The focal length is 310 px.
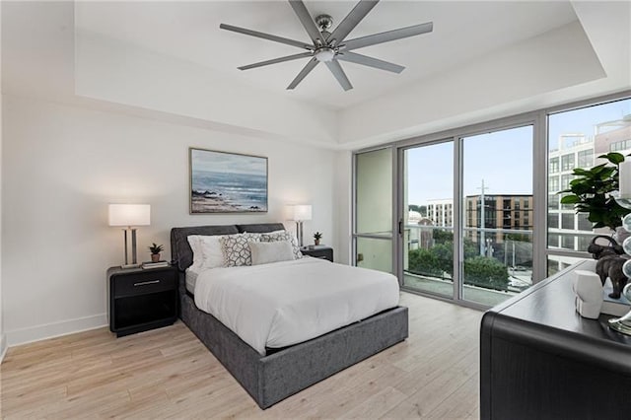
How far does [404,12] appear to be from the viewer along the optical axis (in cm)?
258

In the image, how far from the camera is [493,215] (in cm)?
390

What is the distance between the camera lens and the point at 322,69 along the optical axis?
364cm

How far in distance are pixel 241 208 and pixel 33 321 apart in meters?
2.50

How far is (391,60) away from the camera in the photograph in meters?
3.41

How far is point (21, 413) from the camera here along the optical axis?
6.57 ft

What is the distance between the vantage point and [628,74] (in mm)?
2605

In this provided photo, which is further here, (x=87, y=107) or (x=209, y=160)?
(x=209, y=160)

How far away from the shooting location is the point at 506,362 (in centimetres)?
92

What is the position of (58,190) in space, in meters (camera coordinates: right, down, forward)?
(-2.66, -0.20, 3.21)

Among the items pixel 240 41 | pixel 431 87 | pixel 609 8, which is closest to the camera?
pixel 609 8

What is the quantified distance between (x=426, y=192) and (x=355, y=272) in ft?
7.21

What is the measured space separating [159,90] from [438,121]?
3.27 m

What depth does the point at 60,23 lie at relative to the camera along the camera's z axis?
202 cm

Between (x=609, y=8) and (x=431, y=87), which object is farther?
(x=431, y=87)

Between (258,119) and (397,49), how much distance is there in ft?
6.41

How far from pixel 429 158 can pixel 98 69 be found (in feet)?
13.7

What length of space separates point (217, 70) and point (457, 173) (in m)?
3.34

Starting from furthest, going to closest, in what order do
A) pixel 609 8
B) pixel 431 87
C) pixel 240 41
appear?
pixel 431 87
pixel 240 41
pixel 609 8

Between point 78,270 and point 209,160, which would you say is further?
point 209,160

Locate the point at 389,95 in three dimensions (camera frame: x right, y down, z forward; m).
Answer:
(1.04, -1.61, 4.33)

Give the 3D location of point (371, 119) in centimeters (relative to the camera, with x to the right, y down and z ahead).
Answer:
(83, -135, 462)

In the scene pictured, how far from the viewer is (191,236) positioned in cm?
372
